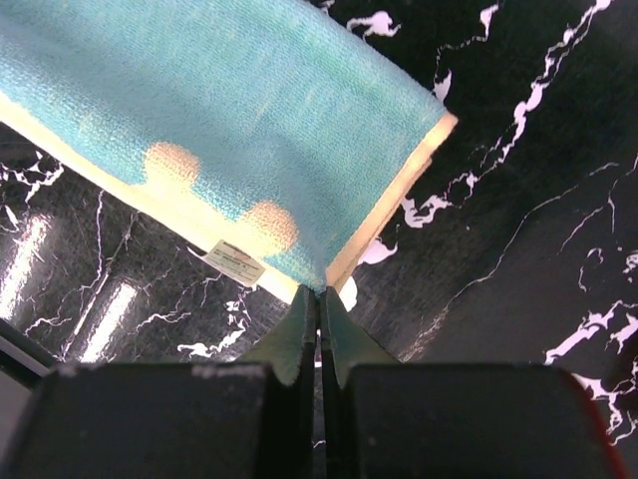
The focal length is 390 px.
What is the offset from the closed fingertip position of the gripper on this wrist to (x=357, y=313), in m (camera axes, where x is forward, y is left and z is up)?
(0.073, -0.021, -0.020)

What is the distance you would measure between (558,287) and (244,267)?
16.0 cm

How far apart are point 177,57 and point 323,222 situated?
9.6cm

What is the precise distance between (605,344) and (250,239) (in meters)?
0.194

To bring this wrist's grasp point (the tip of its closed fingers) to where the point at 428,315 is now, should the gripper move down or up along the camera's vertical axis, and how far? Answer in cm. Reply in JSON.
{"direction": "down", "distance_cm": 2.0}

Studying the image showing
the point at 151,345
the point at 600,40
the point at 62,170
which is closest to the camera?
the point at 600,40

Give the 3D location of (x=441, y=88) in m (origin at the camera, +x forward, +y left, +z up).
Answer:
(0.181, -0.055, 0.072)

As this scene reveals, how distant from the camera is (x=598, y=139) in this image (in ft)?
0.578

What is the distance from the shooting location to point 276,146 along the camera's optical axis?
16.4 centimetres

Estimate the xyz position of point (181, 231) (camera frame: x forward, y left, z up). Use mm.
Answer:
(209, 76, 7)

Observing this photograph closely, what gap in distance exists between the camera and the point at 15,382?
0.934 feet

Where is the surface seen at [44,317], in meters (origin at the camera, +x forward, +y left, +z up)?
(0.263, 0.190, -0.050)

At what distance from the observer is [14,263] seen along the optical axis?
0.832ft

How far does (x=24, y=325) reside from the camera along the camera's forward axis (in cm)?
26.8

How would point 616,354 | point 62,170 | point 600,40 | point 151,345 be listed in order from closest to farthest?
point 600,40 < point 616,354 < point 62,170 < point 151,345

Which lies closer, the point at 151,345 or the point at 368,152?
the point at 368,152

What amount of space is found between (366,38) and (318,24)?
2.7cm

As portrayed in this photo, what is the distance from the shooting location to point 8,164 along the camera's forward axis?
0.232m

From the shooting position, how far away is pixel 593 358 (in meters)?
0.207

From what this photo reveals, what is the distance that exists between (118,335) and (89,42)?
0.581ft

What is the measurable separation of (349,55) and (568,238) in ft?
0.449

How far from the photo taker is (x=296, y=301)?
12.4 centimetres

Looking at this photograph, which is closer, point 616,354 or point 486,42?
point 486,42

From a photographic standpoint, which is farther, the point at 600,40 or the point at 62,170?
the point at 62,170

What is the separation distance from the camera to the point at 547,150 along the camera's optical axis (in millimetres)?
181

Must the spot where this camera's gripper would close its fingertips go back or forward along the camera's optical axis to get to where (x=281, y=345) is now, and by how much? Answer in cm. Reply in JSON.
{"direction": "back", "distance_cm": 6.1}

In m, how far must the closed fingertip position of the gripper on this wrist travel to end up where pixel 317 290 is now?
0.012
